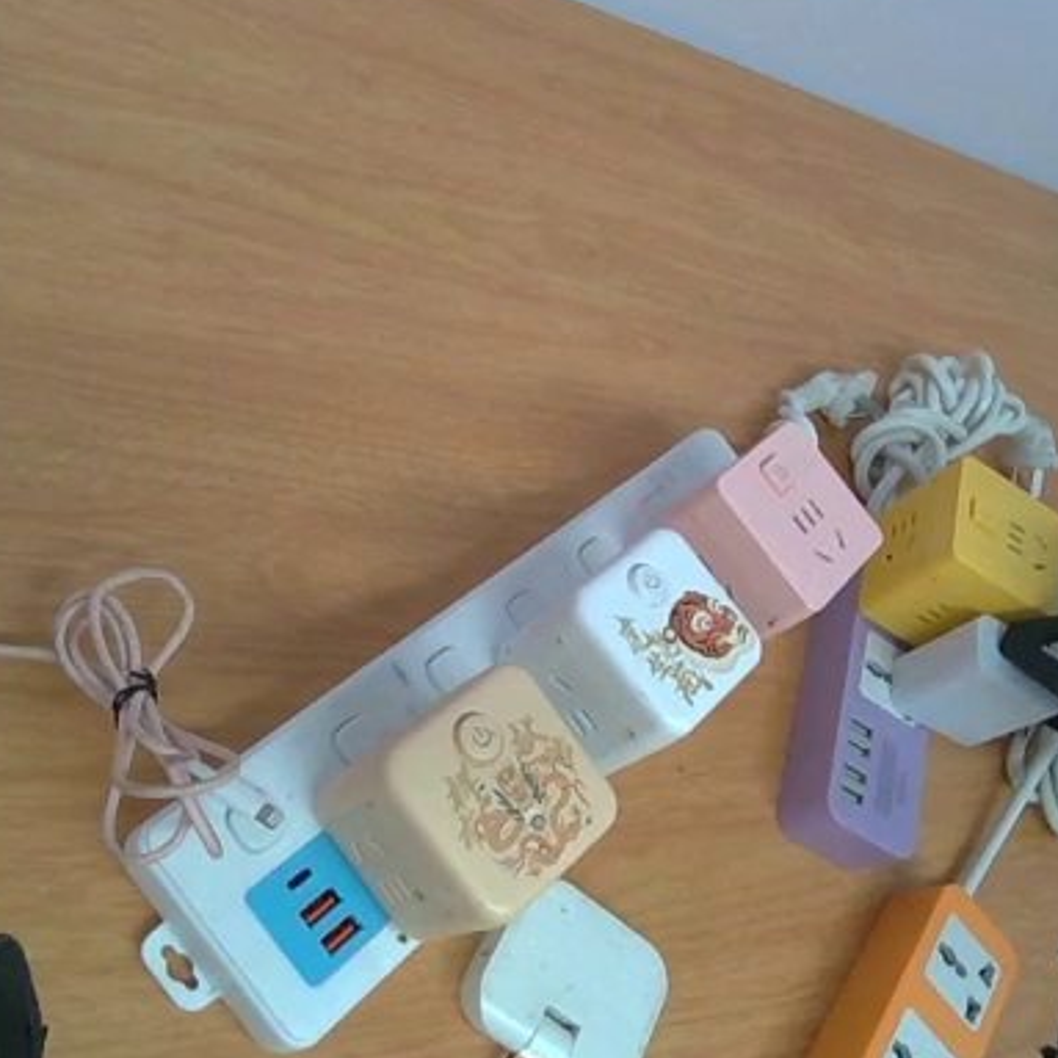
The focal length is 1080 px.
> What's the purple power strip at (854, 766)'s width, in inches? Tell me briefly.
The purple power strip at (854, 766): about 2.3 in.
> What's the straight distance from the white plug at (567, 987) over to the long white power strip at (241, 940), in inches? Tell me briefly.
About 4.5 in.
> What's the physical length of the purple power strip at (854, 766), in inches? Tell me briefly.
I make the purple power strip at (854, 766) about 4.1 in.
